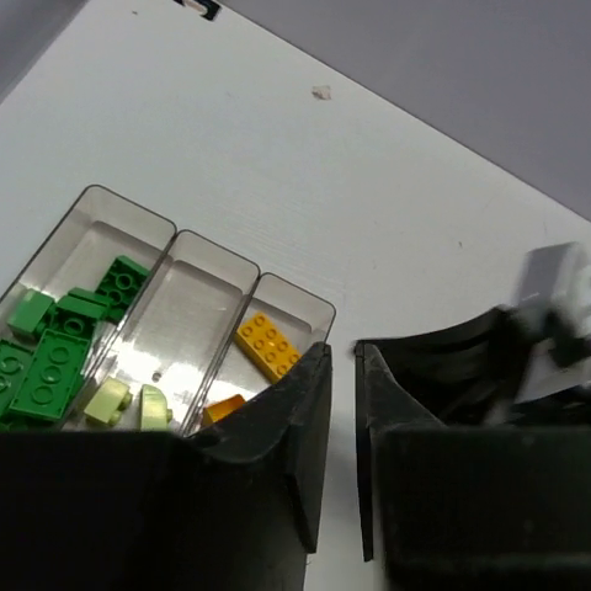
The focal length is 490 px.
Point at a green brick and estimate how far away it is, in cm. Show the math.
Pixel: (52, 378)
Endpoints: (34, 418), (72, 336)
Size in the image = √((72 - 34)² + (418 - 336)²) = 90 px
True size ≈ 6.6 cm
Depth = focal length × true size / size in the image = 490 × 6.6 / 90 = 35.9 cm
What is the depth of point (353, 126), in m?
0.626
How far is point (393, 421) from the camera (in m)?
0.085
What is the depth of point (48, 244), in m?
0.375
